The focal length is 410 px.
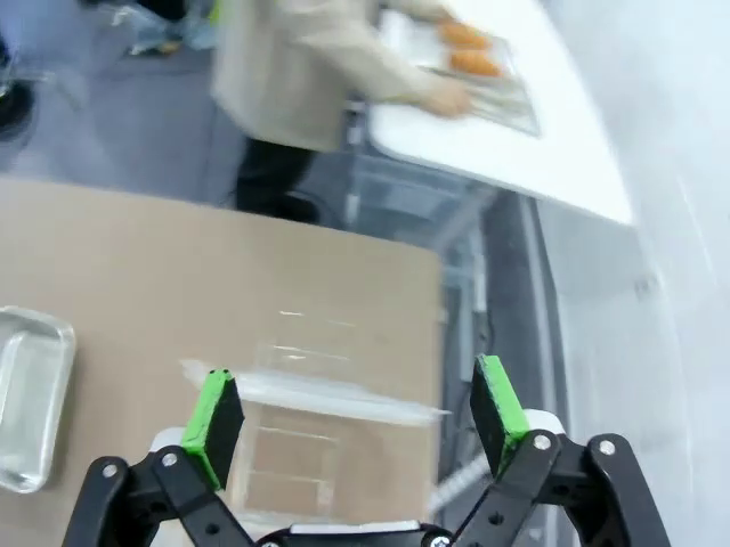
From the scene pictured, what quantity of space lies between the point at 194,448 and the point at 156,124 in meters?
1.954

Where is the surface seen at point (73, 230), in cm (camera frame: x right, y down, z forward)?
(-38.6, -6.5, 44.1)

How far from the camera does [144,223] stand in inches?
19.01

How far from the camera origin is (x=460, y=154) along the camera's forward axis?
2.433 feet

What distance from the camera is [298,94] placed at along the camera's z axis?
72.4cm

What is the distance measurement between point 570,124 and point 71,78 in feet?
7.614

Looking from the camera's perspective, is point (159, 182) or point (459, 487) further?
point (159, 182)

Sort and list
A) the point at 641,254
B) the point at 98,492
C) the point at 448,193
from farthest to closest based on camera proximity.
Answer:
the point at 448,193 → the point at 641,254 → the point at 98,492

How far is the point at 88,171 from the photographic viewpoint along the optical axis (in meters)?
1.417

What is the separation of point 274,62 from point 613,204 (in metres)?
0.781

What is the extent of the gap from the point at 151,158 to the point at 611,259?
1922 millimetres

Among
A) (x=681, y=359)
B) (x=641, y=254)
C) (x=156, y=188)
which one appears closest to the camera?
(x=681, y=359)

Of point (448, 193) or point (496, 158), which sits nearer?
point (496, 158)

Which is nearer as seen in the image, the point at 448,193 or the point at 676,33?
the point at 676,33

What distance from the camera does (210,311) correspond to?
46.1 cm

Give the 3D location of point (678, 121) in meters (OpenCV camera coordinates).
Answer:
(1.133, -0.585, 1.138)

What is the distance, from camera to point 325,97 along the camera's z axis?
74.6cm

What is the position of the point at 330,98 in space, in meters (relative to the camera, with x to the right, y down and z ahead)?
(-0.077, -0.355, 0.753)

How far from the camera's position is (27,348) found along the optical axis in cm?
36.0

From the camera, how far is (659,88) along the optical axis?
1.215 meters

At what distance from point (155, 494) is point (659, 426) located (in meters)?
1.437

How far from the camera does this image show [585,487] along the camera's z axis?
0.267 ft

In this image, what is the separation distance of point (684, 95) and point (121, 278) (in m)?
1.742
